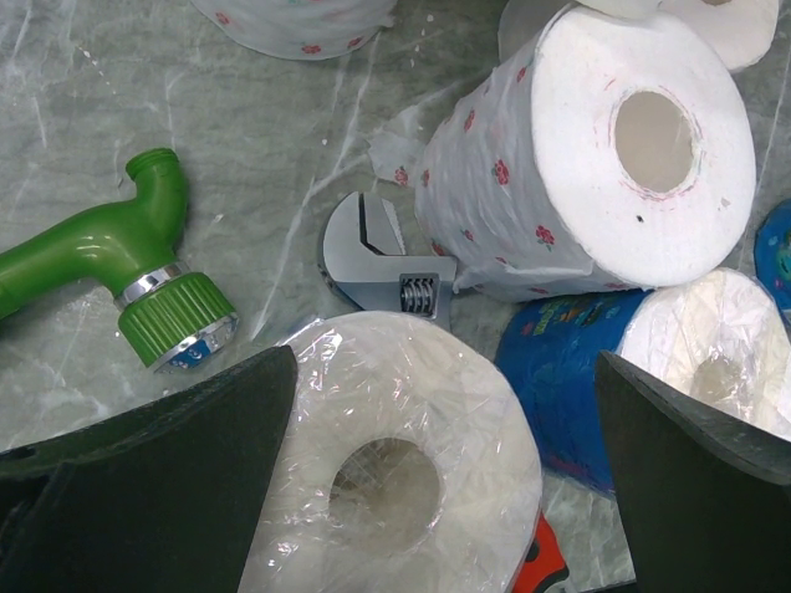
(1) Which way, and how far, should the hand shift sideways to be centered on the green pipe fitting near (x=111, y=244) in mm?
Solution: Estimate: 126 mm to the left.
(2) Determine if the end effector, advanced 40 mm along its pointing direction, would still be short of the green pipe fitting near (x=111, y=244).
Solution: Yep
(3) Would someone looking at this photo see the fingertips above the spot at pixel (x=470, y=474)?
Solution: Yep.
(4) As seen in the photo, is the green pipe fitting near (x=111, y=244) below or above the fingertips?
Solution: In the photo, the green pipe fitting near (x=111, y=244) is above the fingertips.
